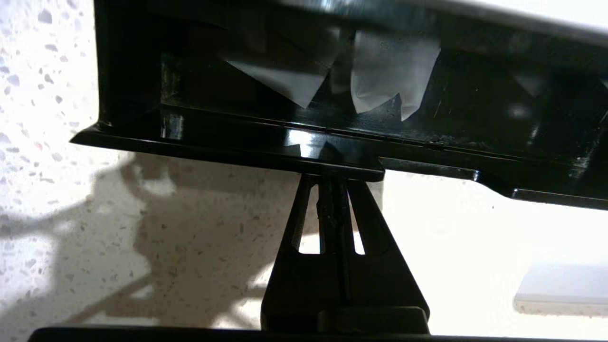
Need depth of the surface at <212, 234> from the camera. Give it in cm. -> about 15.4 cm
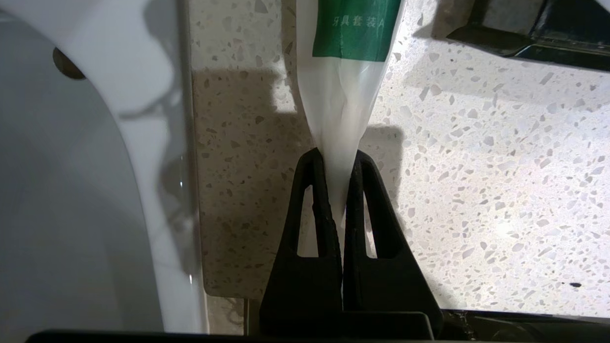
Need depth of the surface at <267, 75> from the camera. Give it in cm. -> about 13.1 cm
